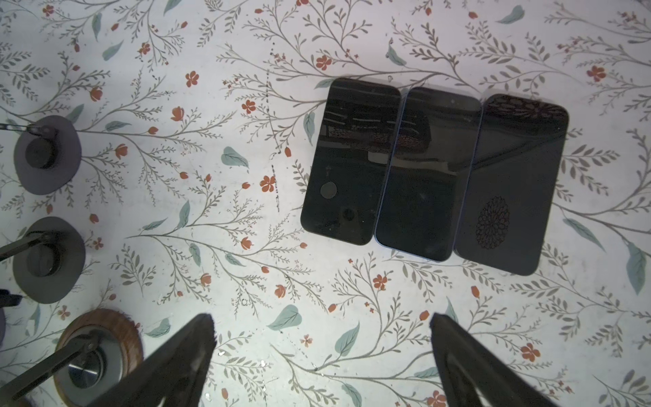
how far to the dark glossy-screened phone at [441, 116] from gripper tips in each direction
11.3 centimetres right, 5.7 centimetres up and 16.8 centimetres forward.
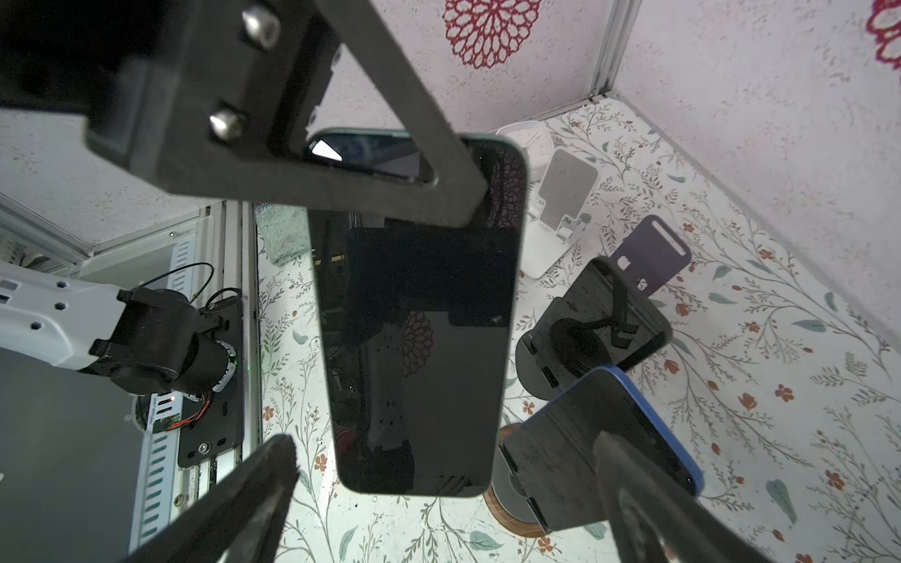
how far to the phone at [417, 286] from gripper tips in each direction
1.1 centimetres left, 3.6 centimetres up and 3.3 centimetres forward.
